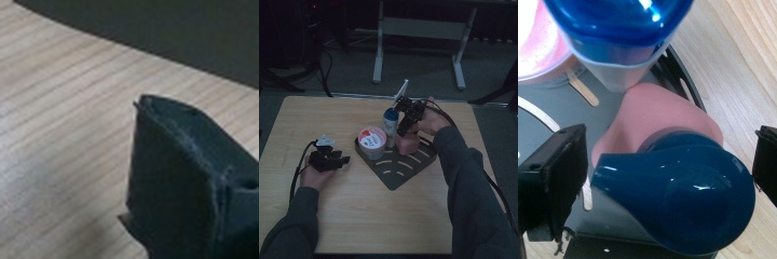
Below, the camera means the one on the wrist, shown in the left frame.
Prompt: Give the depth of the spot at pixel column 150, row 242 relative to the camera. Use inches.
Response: Looks like 3.6 in.

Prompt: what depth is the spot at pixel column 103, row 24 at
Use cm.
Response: 13.9 cm from the camera.

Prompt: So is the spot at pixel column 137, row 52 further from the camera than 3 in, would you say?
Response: Yep

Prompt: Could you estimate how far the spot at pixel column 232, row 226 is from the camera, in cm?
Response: Estimated at 7.6 cm.

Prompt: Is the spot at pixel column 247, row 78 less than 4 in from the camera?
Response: Nope

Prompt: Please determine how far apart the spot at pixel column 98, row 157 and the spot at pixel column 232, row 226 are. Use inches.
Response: I'd say 2.1 in.

